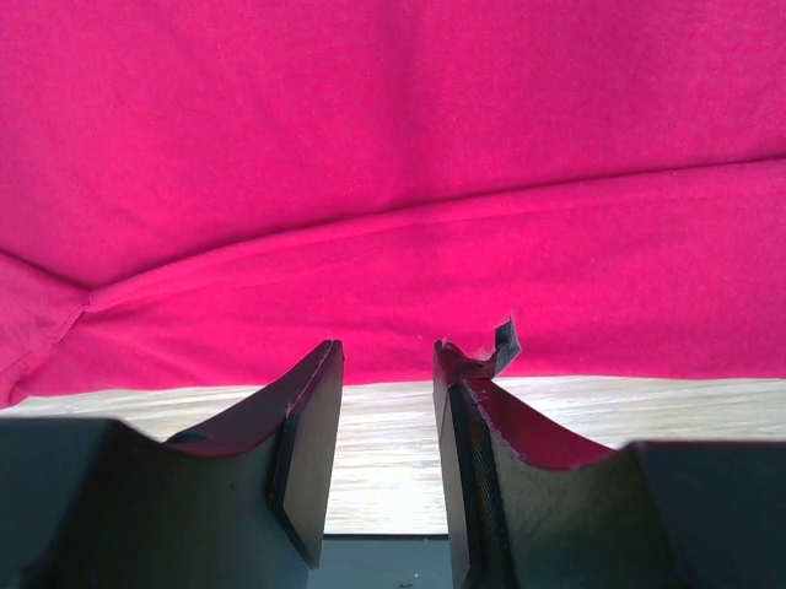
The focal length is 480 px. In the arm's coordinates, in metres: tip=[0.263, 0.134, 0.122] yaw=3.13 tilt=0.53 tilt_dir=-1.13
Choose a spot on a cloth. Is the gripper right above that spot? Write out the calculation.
Cloth: at (243, 183)
Going straight down, the gripper lands at: (441, 248)
Gap right in the image: about -0.106 m
Gap up in the image: about 0.028 m
Image right, in the arm's axes = (cos(yaw), sin(yaw)) = (cos(3.13), sin(3.13)) = (-1.000, 0.012)
Image up, in the arm's axes = (-sin(yaw), cos(yaw)) = (-0.012, -1.000)
Move = gap right * image right + gap up * image up = -0.106 * (-1.000, 0.012) + 0.028 * (-0.012, -1.000) = (0.106, -0.029) m
Target = tip + move = (0.263, 0.134) + (0.106, -0.029) = (0.369, 0.105) m
Distance to move = sqrt(0.106^2 + (-0.029)^2) = 0.110 m
Lined up (within 0.02 m)? 0.110 >= 0.02, so no
